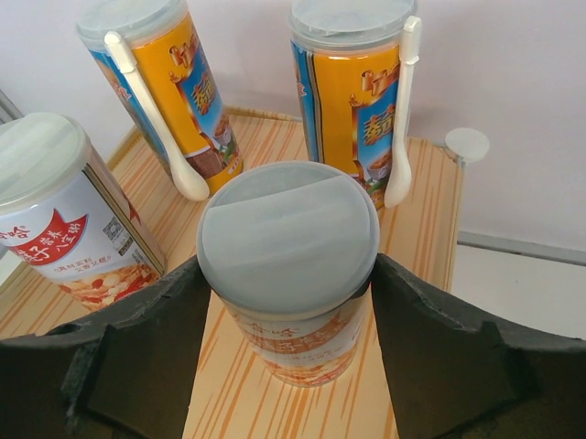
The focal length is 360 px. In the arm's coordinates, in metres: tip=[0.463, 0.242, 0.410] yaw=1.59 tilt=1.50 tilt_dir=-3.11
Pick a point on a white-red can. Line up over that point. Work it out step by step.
White-red can: pixel (287, 233)
Spot straight below the gripper: (291, 259)
Offset right in the image ≈ 0.001 m
Offset up in the image ≈ -0.003 m
Image right, in the arm's axes = (cos(yaw), sin(yaw)) = (cos(1.59), sin(1.59)) = (-0.019, 1.000)
Image up, in the arm's axes = (-sin(yaw), cos(yaw)) = (-1.000, -0.019)
Move = offset right * image right + offset up * image up = 0.001 * (-0.019, 1.000) + (-0.003) * (-1.000, -0.019) = (0.003, 0.001) m
New position = tip + move = (0.463, 0.242) + (0.003, 0.001) = (0.466, 0.243) m
Distance to move = sqrt(0.003^2 + 0.001^2) = 0.003 m
Lined up before moving (within 0.02 m)? 0.003 < 0.02, so yes
